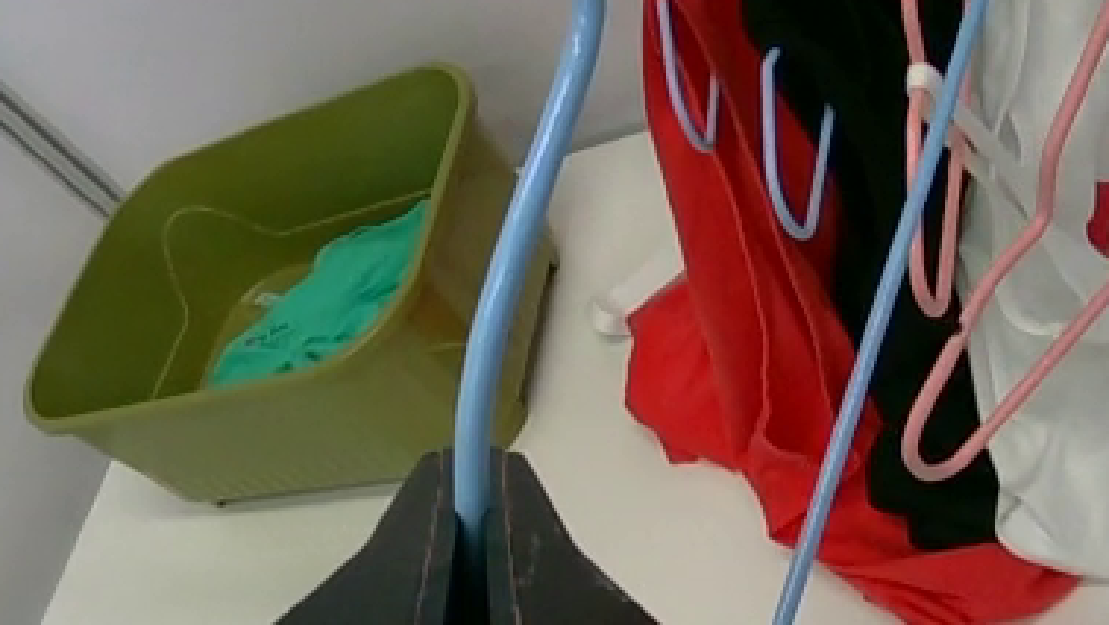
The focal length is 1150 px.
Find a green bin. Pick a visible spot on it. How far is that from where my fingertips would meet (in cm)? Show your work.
Where the fingertips would meet: pixel (470, 481), depth ~ 14.9 cm
Green bin: pixel (233, 215), depth ~ 100.8 cm
Forward = object depth - fingertip depth = 100.8 - 14.9 = 85.9 cm
Right of the fingertips ~ -21.7 cm
Down from the fingertips ~ -13.3 cm
Straight-line distance = sqrt(forward**2 + right**2 + down**2) = sqrt(85.9**2 + (-21.7)**2 + (-13.3)**2) = 89.6 cm
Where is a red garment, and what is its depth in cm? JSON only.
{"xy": [743, 359], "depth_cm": 56.1}
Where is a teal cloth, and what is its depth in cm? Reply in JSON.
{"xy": [356, 274], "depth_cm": 87.7}
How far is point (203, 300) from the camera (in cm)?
103.0
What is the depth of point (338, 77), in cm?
99.1
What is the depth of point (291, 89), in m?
1.015
